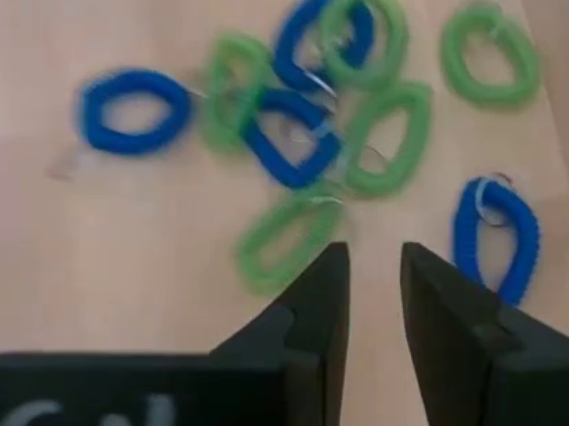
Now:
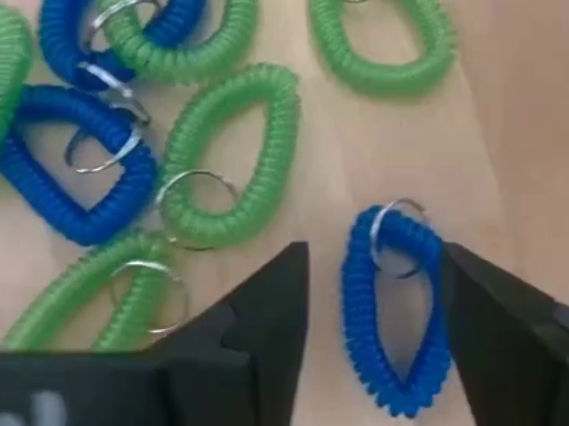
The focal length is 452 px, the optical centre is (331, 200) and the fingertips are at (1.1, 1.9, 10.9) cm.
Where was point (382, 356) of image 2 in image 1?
[479, 278]
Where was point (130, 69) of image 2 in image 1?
[328, 81]
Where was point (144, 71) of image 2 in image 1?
[337, 82]
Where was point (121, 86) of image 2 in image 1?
[327, 90]
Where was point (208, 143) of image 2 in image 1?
[371, 129]
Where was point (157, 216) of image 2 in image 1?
[337, 172]
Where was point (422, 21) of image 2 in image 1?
[519, 58]
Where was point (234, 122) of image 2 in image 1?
[388, 117]
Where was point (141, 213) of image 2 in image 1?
[327, 170]
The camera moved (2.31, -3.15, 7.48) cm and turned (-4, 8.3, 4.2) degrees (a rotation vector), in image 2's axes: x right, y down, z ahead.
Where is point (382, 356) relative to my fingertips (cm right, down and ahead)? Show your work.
Match in image 1: (479, 278)
Lens distortion: small
Without the rotation = (479, 278) rotated by (4, -8.3, -4.2) degrees = (412, 235)
Disparity in y = 235 - 356 = -121 px
Pixels from centre = 235 - 200 = 35 px
Depth = (focal length * move down - pixels from centre * move ahead) / disparity = (452 * (-3.15) - 35 * 7.48) / (-121) = (-1423.8 - 261.8) / (-121) = -1685.6 / (-121) = 13.9 cm
Right of the camera = (x - centre x) * depth / focal length = (382 - 331) * 13.9 / 452 = 1.6 cm
Down from the camera = (y - centre y) * depth / focal length = (356 - 200) * 13.9 / 452 = 4.8 cm
Offset = (right, down, depth) - fingertips = (1.6, 4.8, 13.9) - (1.1, 1.9, 10.9) = (0.5, 2.9, 3.0) cm
Between the fingers? no
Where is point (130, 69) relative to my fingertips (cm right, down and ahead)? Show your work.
Match in image 1: (328, 81)
Lens distortion: small
Without the rotation = (328, 81) rotated by (4, -8.3, -4.2) degrees = (251, 48)
Disparity in x = 251 - 130 = 121 px
Pixels from centre = 251 - 331 = -80 px
Depth = (focal length * move right - pixels from centre * move ahead) / disparity = (452 * 2.31 - (-80) * 7.48) / 121 = (1044.12 - (-598.4)) / 121 = 1642.52 / 121 = 13.6 cm
Right of the camera = (x - centre x) * depth / focal length = (130 - 331) * 13.6 / 452 = -6.0 cm
Down from the camera = (y - centre y) * depth / focal length = (69 - 200) * 13.6 / 452 = -3.9 cm
Offset = (right, down, depth) - fingertips = (-6.0, -3.9, 13.6) - (1.1, 1.9, 10.9) = (-7.1, -5.8, 2.7) cm
Between the fingers? no
